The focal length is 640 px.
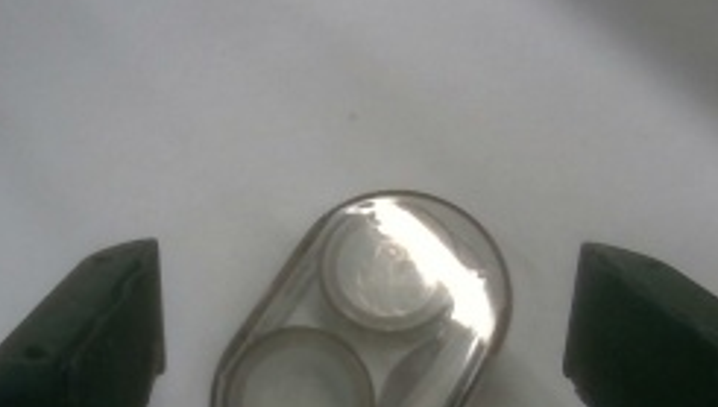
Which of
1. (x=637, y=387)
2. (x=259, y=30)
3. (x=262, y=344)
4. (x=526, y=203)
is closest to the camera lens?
(x=637, y=387)

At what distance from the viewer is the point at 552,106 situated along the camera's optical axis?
0.498 ft

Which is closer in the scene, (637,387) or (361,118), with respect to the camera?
(637,387)

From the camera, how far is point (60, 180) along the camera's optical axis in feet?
0.479

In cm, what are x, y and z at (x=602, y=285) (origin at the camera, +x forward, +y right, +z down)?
(9.0, 3.3, 1.1)

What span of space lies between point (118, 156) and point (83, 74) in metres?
0.027

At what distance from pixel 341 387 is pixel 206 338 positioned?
3.6 cm

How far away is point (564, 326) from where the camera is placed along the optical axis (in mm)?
130

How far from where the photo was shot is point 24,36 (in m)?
0.164

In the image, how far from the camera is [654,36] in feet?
0.524

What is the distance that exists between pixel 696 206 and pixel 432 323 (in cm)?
6.8

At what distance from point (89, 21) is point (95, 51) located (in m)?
0.010

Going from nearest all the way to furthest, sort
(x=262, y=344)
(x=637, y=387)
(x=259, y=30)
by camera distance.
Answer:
(x=637, y=387) < (x=262, y=344) < (x=259, y=30)

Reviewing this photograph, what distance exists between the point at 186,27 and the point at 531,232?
10.0 cm

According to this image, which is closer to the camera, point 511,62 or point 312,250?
point 312,250

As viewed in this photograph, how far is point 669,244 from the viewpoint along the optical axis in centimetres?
13.7

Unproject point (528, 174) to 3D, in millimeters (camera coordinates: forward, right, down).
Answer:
(144, 37, -6)

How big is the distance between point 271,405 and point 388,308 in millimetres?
27

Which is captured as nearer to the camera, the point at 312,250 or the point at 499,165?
the point at 312,250

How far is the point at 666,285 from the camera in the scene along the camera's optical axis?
0.083m

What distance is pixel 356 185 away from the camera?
144 millimetres

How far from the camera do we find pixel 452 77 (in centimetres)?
15.6

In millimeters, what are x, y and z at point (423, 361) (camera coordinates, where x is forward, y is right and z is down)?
(109, 11, 27)
